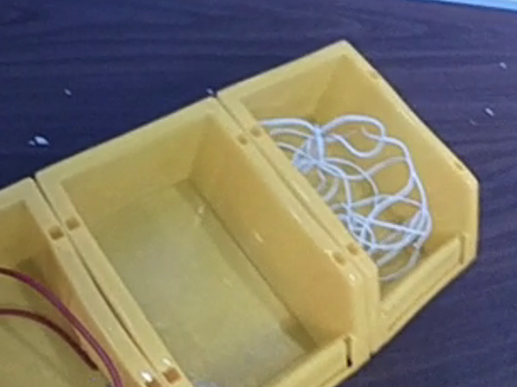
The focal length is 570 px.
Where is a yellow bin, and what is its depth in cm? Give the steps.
Pixel: (328, 85)
Endpoints: (299, 59), (440, 290)
Span in the image = √((440 − 299)² + (290 − 59)²) = 271 px
True span ≈ 18.3 cm
Depth = focal length × true span ÷ span in the image = 570 × 18.3 ÷ 271 = 38.5 cm
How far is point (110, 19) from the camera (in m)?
0.468
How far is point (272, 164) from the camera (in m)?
0.323
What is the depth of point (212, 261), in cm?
36.0
